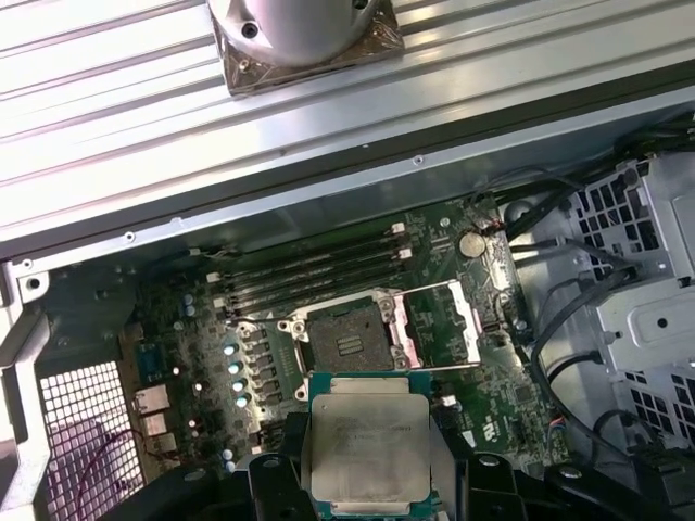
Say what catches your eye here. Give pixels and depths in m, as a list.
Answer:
- cpu cover (440, 321): 0.340 m

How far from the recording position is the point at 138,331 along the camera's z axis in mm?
319

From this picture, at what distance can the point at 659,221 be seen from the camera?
26.3cm

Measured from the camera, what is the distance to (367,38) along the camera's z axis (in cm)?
36.9

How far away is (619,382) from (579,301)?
12.7 cm

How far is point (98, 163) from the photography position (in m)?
0.374

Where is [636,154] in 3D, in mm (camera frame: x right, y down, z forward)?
(190, -72, 277)

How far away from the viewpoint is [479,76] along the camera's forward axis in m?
0.371

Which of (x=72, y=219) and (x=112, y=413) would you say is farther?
(x=72, y=219)

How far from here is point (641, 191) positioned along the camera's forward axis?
269mm

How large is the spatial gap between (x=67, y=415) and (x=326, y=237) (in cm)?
20.7

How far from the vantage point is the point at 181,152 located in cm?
37.6

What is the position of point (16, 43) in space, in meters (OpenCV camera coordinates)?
(-0.291, -0.197, 0.379)

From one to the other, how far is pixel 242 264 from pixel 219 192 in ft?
0.499

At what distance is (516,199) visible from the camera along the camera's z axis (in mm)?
362

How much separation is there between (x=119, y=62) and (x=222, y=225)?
282mm

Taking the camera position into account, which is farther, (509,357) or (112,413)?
(509,357)

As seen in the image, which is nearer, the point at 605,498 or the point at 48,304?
the point at 605,498
